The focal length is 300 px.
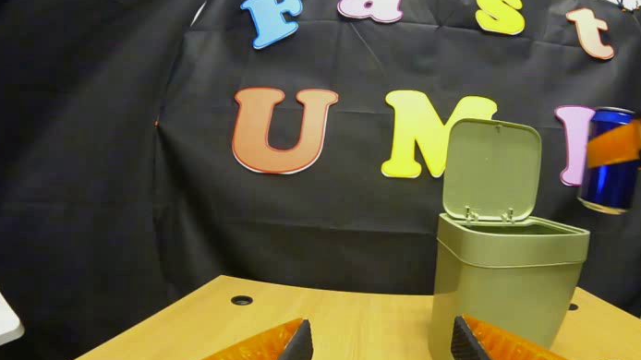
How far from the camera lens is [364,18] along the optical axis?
85.4cm

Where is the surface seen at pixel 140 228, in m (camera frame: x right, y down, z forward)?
(-0.570, 0.150, 0.788)

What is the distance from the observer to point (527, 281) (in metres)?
0.267

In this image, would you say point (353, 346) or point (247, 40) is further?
point (247, 40)

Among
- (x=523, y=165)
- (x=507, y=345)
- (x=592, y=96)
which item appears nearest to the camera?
(x=507, y=345)

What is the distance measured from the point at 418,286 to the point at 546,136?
2.240 feet

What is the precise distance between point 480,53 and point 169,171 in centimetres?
109.1

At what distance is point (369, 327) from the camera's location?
51.6 cm

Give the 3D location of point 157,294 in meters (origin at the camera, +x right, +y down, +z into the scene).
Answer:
(-0.560, 0.396, 0.797)

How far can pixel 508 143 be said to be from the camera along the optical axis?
0.438m

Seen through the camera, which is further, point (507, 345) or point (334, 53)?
point (334, 53)

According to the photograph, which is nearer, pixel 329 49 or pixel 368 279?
pixel 368 279

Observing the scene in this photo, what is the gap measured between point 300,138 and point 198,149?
32.2 cm

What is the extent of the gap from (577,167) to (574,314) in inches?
20.85

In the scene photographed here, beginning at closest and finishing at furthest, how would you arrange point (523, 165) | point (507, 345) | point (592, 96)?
point (507, 345), point (523, 165), point (592, 96)

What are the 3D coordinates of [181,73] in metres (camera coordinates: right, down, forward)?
(-0.505, -0.421, 0.897)

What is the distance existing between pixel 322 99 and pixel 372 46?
10.15 inches

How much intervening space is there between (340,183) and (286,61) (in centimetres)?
47.3

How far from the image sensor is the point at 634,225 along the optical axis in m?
0.522

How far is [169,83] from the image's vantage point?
894 mm

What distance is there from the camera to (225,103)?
34.11 inches

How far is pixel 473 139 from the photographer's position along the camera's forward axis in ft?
1.482

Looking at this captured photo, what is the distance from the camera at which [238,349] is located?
104 mm
